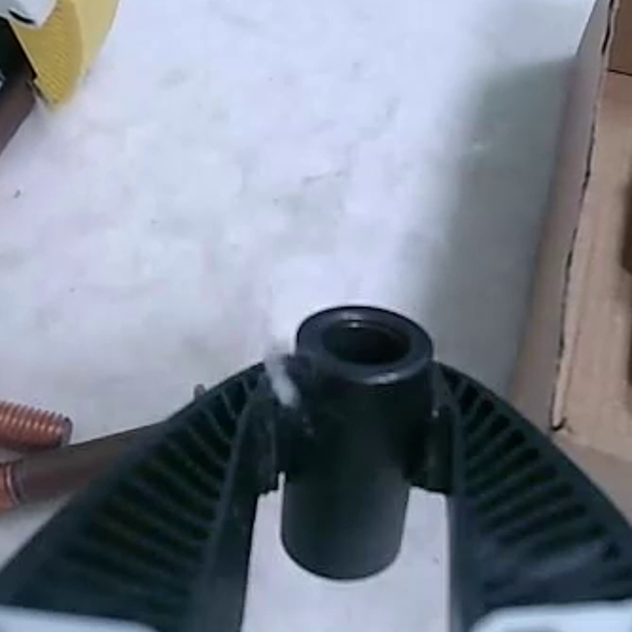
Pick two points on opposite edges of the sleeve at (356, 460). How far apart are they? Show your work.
Actual span ≈ 4.1 cm
Edges: (356, 307), (356, 579)
Span in the image = 579 − 307 = 272 px
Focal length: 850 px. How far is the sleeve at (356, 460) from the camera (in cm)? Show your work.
Distance from the camera = focal length × actual span ÷ span in the image = 850 × 4.1 ÷ 272 = 12.8 cm
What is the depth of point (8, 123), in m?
0.219
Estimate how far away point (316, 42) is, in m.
0.252
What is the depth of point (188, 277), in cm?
20.7
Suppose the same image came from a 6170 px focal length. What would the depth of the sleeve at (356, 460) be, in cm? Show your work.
Distance from the camera = focal length × actual span ÷ span in the image = 6170 × 4.1 ÷ 272 = 93.0 cm
